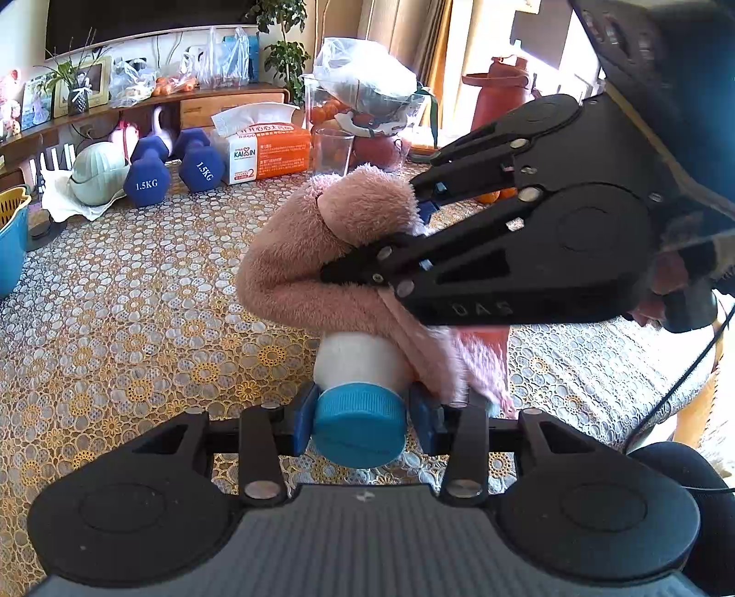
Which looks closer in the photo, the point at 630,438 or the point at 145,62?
the point at 630,438

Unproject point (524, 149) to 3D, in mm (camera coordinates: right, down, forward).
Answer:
(65, -63, 118)

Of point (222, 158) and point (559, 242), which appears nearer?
point (559, 242)

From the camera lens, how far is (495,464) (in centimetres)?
19.1

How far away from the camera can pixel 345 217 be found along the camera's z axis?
13.2cm

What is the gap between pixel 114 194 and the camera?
0.348 meters

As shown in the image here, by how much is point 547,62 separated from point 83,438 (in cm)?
271.7

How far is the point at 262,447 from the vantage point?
76mm

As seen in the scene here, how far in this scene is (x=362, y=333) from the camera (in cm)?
14.3

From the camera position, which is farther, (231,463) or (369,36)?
(369,36)

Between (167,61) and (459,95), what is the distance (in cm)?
150.9

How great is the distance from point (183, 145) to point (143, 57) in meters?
1.433

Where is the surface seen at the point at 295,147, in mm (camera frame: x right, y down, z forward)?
(-100, -231, 457)

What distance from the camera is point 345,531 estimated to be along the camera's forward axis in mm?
51

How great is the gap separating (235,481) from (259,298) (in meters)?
0.100

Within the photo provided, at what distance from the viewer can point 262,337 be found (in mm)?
245

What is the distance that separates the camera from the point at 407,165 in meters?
0.612
